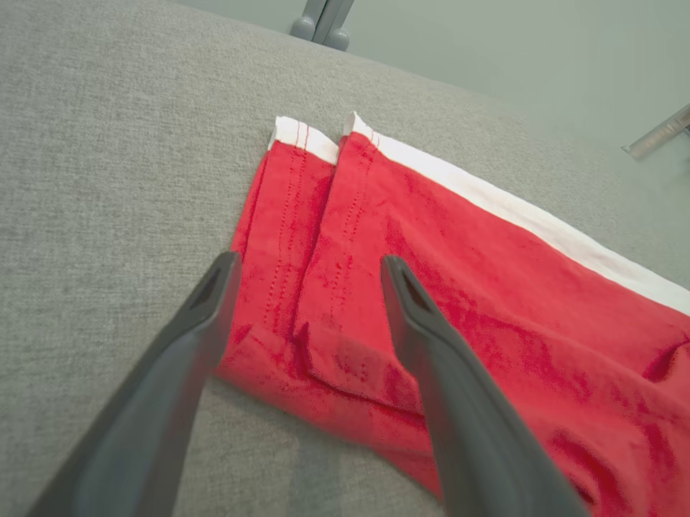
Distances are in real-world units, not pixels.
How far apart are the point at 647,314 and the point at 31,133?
35.1cm

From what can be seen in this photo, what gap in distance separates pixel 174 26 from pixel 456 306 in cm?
22.9

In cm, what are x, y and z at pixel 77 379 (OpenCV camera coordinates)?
(-7.7, 3.5, 9.2)

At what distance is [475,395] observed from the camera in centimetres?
7.0

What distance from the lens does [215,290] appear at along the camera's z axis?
0.282ft

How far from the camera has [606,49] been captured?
0.799 m

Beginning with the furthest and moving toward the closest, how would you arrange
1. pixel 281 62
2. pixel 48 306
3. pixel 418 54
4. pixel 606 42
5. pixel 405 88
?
pixel 606 42 → pixel 418 54 → pixel 405 88 → pixel 281 62 → pixel 48 306

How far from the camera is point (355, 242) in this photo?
0.159 metres

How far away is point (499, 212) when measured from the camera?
0.736 ft

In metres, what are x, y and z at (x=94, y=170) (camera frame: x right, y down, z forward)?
(-0.097, -0.034, 0.123)

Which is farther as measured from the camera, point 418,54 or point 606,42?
point 606,42

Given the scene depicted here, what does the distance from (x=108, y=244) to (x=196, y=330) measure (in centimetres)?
6.7

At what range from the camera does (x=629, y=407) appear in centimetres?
17.8

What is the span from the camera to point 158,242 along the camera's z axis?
0.122m

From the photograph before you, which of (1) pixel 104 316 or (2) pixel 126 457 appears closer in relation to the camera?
(2) pixel 126 457

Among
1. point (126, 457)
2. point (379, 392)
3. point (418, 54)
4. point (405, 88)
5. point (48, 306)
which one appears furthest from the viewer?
point (418, 54)

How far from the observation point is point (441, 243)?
0.625ft

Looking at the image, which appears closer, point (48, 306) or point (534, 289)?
point (48, 306)

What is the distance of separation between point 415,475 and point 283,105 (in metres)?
0.190

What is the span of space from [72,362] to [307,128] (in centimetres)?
14.6

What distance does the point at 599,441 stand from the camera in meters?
0.161

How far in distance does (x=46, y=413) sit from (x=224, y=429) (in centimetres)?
4.9

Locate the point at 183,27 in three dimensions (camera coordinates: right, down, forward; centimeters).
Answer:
(-10.0, -14.5, 20.2)
